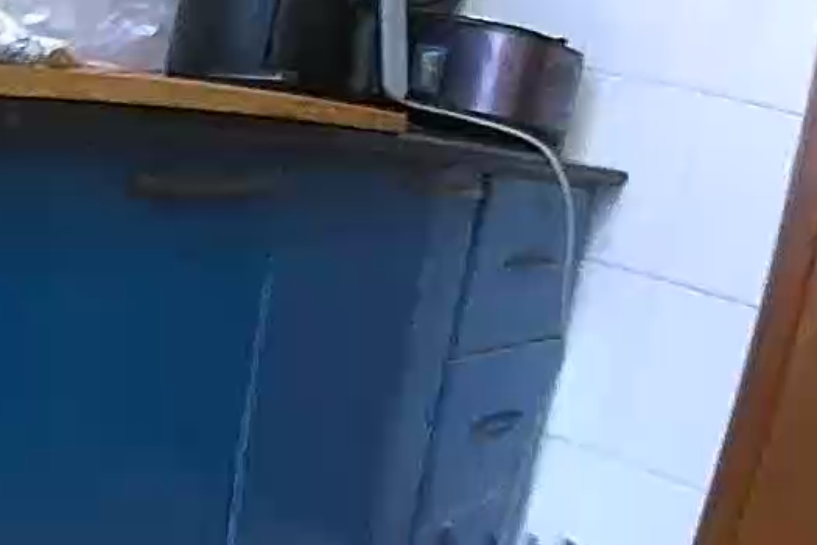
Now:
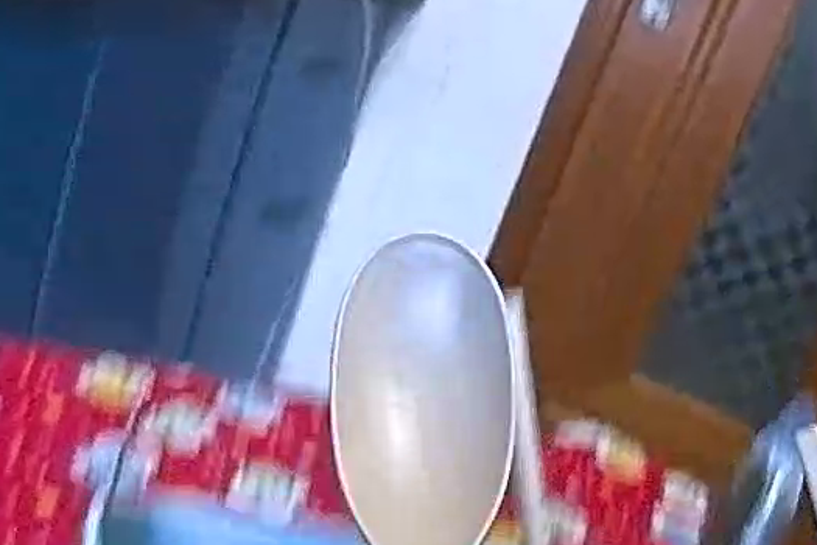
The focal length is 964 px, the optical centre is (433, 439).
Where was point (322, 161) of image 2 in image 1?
[536, 363]
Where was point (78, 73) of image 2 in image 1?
[251, 281]
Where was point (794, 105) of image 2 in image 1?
out of view
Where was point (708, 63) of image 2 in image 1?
out of view
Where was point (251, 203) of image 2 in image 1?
[463, 414]
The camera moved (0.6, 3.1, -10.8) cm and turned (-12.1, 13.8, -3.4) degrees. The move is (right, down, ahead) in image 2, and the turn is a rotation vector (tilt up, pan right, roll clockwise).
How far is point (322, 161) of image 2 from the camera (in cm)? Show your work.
In image 1: (536, 363)
Lens distortion: too large to triangulate
Depth ≈ 149.2 cm
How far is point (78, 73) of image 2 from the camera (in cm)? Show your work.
In image 1: (251, 281)
Lens distortion: too large to triangulate
Depth ≈ 80.5 cm
